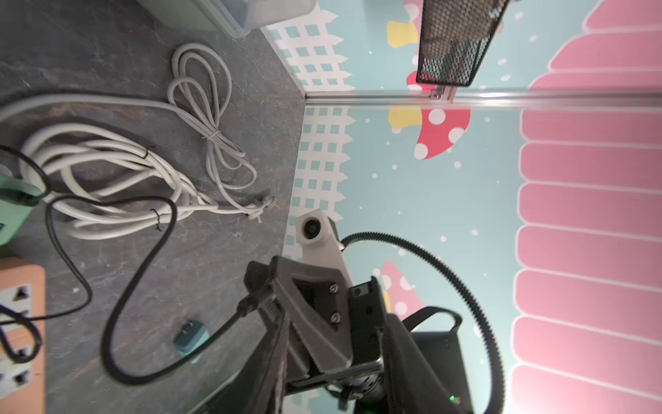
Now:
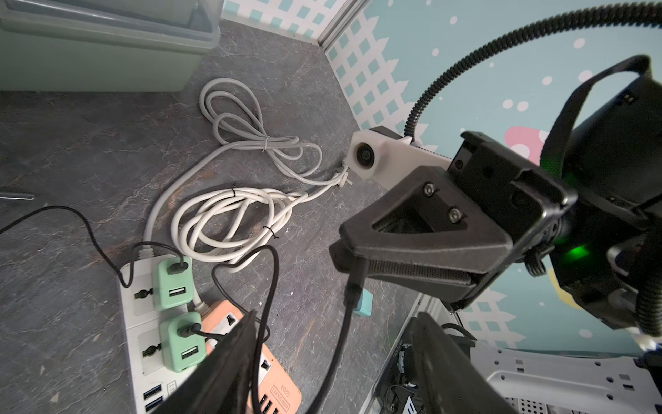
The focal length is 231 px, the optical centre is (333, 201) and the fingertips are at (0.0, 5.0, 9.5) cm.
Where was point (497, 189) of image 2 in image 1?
[366, 324]
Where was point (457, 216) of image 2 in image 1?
[336, 319]
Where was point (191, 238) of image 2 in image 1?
[51, 164]
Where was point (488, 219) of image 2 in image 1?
[349, 337]
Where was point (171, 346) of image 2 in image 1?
out of view
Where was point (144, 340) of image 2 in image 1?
out of view
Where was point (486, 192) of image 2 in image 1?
[360, 320]
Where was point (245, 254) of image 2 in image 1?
[105, 224]
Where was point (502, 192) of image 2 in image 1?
[367, 328]
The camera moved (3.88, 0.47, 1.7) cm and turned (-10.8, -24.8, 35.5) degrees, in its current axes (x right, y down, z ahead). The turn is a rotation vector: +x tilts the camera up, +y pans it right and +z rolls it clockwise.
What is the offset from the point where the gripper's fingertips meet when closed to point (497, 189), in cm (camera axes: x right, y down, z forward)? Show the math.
In image 1: (366, 324)
Lens distortion: small, but non-square pixels can throw off triangulation
Depth by eye ~ 12.4 cm
Right of the camera = (x - centre x) * depth / focal length = (497 - 333) * 12.4 / 231 = 8.8 cm
Down from the camera = (y - centre y) * depth / focal length = (189 - 201) * 12.4 / 231 = -0.6 cm
Offset = (right, down, depth) - fingertips = (8.8, -0.6, 12.4) - (0.0, 5.0, 9.5) = (8.8, -5.6, 2.9) cm
Between the fingers? no
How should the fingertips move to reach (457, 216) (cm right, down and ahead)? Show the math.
In image 1: (336, 319)
Lens distortion: small, but non-square pixels can throw off triangulation
Depth by eye ~ 12.4 cm
Right of the camera = (x - centre x) * depth / focal length = (457 - 333) * 12.4 / 231 = 6.7 cm
Down from the camera = (y - centre y) * depth / focal length = (216 - 201) * 12.4 / 231 = 0.8 cm
Offset = (right, down, depth) - fingertips = (6.7, 0.8, 12.4) - (0.0, 5.0, 9.5) = (6.7, -4.2, 2.9) cm
Between the fingers? no
